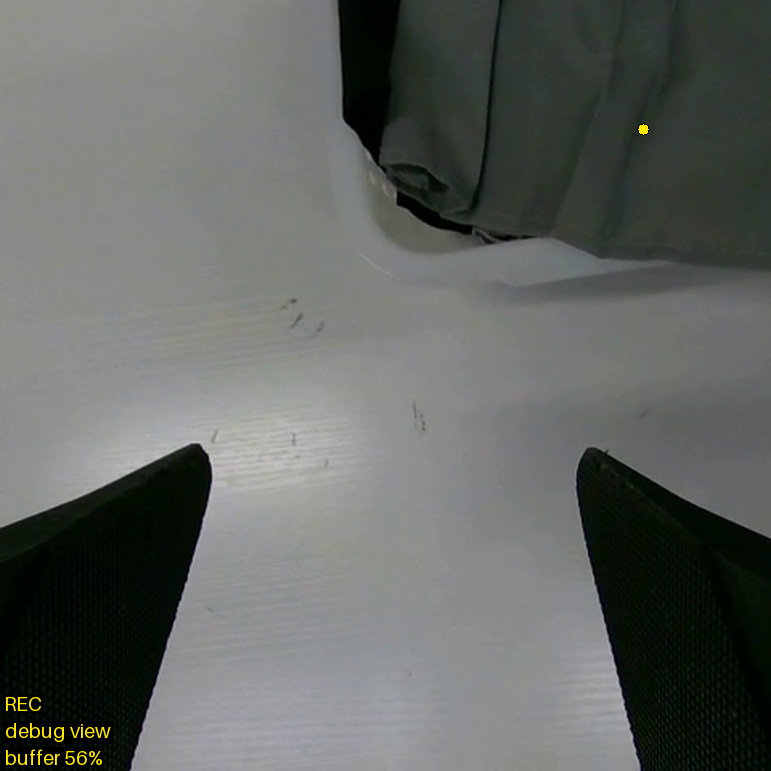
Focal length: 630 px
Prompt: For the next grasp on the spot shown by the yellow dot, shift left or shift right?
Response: right

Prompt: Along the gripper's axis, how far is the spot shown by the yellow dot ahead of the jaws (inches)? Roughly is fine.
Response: 6 inches

